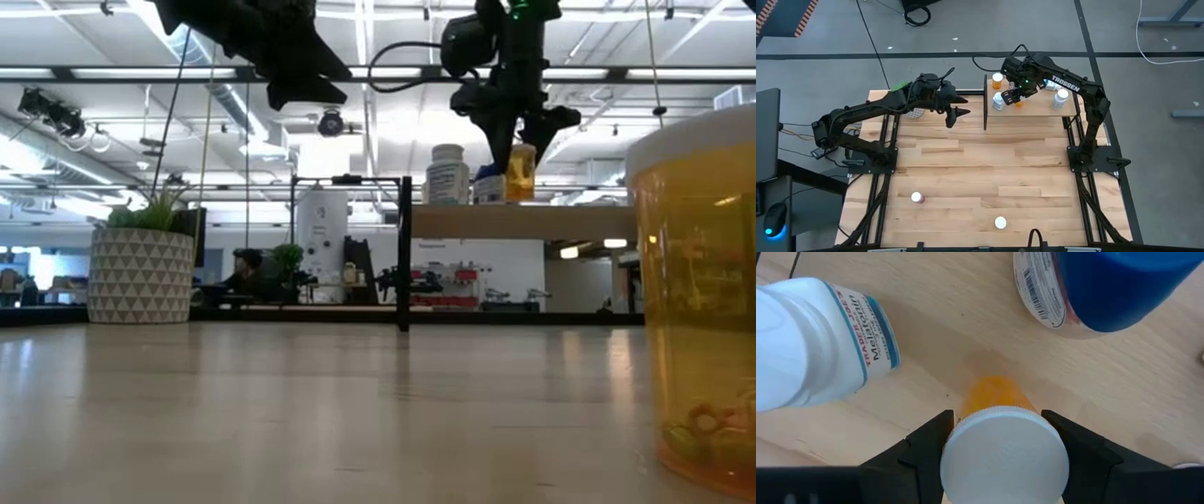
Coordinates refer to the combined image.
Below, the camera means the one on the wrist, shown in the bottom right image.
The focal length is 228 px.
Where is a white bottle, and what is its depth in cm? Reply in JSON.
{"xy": [819, 342], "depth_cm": 7.4}
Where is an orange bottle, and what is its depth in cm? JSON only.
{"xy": [996, 444], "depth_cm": 7.3}
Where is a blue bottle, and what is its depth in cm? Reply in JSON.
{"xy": [1113, 287], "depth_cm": 7.0}
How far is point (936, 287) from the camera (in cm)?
14.7
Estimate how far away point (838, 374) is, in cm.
8.6
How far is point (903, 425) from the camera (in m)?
0.166
